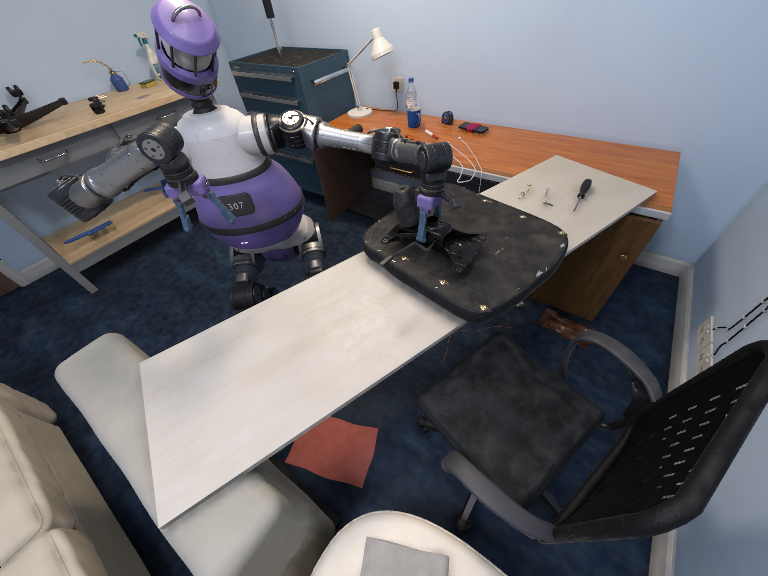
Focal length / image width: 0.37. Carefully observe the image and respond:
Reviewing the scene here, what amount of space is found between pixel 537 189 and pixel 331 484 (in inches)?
56.50

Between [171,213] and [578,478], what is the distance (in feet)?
9.377

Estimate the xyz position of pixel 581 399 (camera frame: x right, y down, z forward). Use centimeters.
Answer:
(60.2, 34.0, 92.7)

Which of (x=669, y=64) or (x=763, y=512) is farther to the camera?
(x=669, y=64)

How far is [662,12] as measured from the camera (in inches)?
46.26

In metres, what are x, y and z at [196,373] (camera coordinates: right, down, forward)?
(-0.492, 0.224, 0.797)

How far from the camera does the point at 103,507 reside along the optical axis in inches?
44.31

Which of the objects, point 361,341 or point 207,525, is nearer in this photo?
point 207,525

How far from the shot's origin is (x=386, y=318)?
866mm

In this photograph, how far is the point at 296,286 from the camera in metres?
0.983

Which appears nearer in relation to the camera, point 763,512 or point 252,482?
point 252,482

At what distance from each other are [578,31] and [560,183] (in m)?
0.711

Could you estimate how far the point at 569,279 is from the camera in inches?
58.31

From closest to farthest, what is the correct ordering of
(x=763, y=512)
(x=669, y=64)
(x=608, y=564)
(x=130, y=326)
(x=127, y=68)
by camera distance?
(x=763, y=512), (x=608, y=564), (x=669, y=64), (x=130, y=326), (x=127, y=68)

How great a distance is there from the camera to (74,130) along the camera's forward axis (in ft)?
5.416

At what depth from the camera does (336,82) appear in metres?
2.017

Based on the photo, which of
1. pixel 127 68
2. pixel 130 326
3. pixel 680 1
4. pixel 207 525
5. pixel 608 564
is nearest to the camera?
pixel 207 525

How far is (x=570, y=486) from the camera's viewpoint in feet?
3.659

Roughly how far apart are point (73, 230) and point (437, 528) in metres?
2.874

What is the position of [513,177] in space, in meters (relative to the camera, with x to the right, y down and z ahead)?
(0.563, -0.481, 1.322)

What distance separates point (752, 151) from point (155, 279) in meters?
3.255

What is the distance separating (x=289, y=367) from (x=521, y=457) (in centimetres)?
67.6

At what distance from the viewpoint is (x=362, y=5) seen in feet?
5.819
